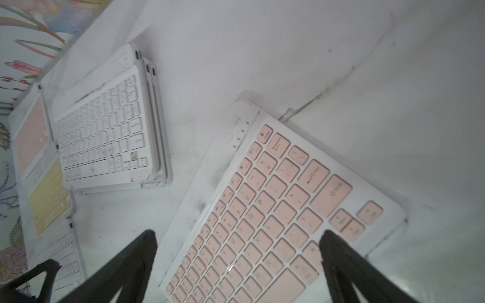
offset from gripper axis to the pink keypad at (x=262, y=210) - right 2.2 centimetres; down 3.1 centimetres
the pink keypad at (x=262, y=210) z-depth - 15.5 centimetres
